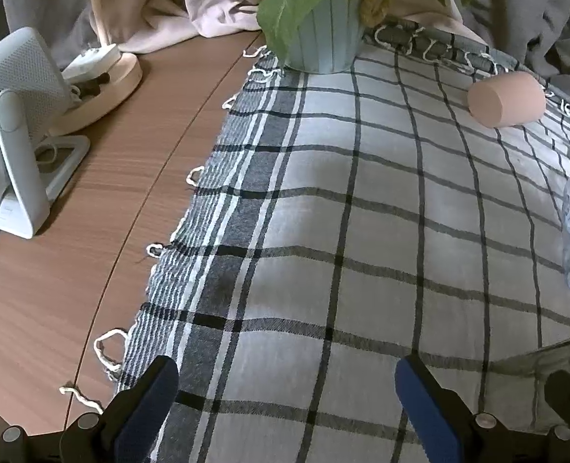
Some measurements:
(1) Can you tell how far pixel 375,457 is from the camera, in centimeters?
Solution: Pixel 375,457 is at a depth of 14 centimeters.
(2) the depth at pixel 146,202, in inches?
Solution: The estimated depth of pixel 146,202 from the camera is 10 inches.
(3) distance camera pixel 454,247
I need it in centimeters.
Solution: Pixel 454,247 sits 22 centimeters from the camera.
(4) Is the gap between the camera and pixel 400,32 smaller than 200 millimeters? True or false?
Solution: false
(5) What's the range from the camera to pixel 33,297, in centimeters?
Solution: From where the picture was taken, pixel 33,297 is about 21 centimeters away.
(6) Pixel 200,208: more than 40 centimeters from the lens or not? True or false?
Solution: false
